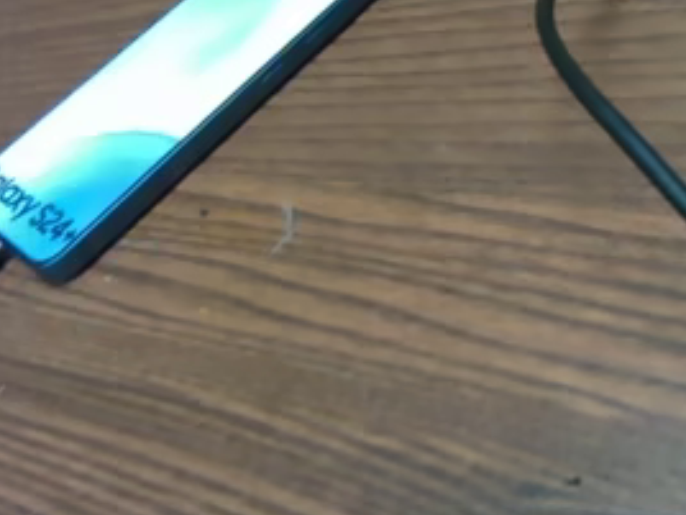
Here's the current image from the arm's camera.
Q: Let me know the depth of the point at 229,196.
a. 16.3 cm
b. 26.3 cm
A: b
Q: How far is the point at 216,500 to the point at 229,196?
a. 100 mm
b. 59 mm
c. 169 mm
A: a
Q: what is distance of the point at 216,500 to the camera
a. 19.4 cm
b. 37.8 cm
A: a
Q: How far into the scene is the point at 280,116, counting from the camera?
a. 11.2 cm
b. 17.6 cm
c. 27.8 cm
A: c
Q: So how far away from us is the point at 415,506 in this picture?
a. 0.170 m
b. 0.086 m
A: a
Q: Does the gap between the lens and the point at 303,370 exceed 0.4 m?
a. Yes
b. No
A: b
